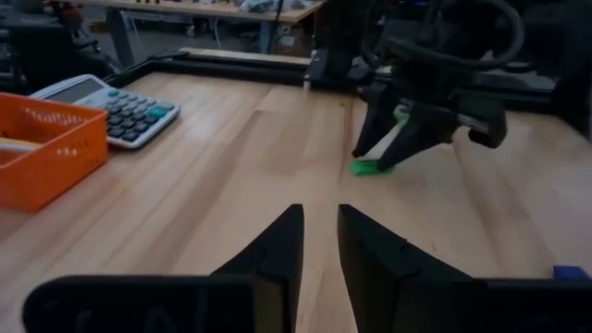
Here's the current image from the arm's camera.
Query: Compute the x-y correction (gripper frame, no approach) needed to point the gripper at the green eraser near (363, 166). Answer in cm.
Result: right: 6.1 cm, down: 5.6 cm
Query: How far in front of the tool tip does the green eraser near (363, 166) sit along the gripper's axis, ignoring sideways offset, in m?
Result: about 0.218 m
